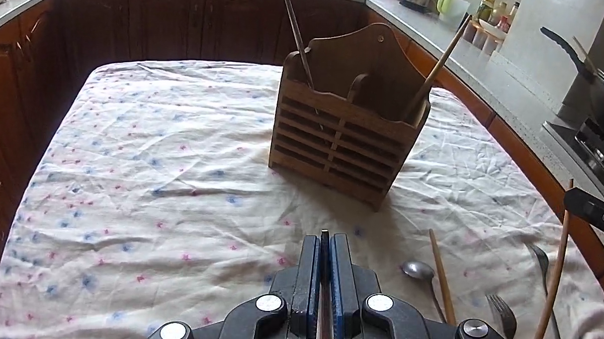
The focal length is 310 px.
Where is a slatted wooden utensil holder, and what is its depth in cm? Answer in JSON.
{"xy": [342, 135], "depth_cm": 31.3}
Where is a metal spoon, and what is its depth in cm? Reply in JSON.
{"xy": [421, 270], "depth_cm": 29.0}
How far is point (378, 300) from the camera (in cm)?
7.7
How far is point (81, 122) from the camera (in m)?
0.336
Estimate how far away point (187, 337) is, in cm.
6.1
